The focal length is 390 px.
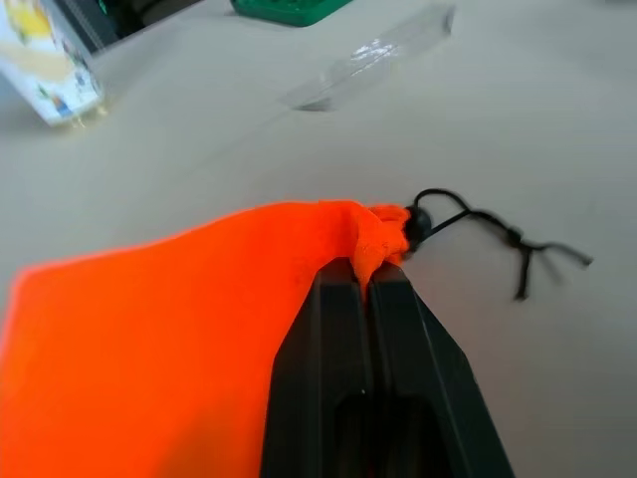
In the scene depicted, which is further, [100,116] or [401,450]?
[100,116]

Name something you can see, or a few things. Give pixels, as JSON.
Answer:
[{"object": "thin black drawstring cord", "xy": [485, 215]}]

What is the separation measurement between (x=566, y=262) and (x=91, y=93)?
0.394m

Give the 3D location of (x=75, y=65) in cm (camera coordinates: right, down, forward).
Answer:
(-20.9, -15.1, 33.5)

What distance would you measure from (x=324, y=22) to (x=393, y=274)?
337 mm

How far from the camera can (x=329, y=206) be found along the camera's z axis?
0.113 metres

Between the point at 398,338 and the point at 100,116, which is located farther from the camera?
the point at 100,116

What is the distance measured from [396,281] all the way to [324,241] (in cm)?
3.7

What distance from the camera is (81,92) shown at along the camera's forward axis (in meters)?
0.347

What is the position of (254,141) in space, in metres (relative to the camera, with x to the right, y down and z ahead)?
(-0.039, -0.060, 0.242)

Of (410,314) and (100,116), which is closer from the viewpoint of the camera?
(410,314)

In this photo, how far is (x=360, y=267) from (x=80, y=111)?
0.373 metres

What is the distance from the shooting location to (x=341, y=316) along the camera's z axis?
0.068 metres

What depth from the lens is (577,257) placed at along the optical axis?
0.414ft

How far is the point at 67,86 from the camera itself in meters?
0.337

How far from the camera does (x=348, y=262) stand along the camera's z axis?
0.084 metres

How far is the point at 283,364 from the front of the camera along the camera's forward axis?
6.4 centimetres

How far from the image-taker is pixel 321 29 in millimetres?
340
